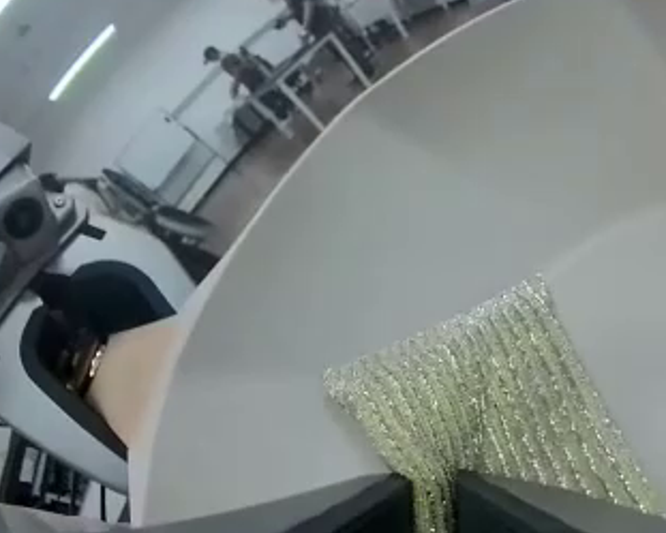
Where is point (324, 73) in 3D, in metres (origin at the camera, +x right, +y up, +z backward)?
(-0.204, 2.352, -3.879)

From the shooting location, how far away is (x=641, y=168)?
9.4 centimetres

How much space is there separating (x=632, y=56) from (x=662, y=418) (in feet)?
0.465

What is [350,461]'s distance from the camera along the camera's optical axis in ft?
0.372

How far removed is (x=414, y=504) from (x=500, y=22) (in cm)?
18.3

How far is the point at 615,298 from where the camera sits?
0.091 meters

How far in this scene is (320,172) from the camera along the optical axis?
5.02 inches

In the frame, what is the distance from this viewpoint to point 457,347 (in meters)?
0.115

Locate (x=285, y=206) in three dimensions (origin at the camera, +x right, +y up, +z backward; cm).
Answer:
(-1.8, 2.2, -12.5)

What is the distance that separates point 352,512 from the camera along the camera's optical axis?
70 mm

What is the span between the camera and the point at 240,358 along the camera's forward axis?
116 millimetres

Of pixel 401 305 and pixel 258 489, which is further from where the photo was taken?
pixel 401 305

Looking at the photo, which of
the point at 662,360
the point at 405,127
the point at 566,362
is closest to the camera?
the point at 662,360

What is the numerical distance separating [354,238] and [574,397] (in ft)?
0.343

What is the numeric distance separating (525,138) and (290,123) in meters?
4.466

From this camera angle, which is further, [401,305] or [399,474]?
[401,305]

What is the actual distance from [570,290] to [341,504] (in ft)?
0.381

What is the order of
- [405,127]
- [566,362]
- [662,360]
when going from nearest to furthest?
1. [662,360]
2. [566,362]
3. [405,127]

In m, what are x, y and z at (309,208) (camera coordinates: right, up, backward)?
(-0.009, 0.022, -0.126)

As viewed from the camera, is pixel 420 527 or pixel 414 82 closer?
pixel 420 527

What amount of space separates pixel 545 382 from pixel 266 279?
0.362 feet

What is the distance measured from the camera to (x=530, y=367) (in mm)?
102

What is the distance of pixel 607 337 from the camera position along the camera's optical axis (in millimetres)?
91
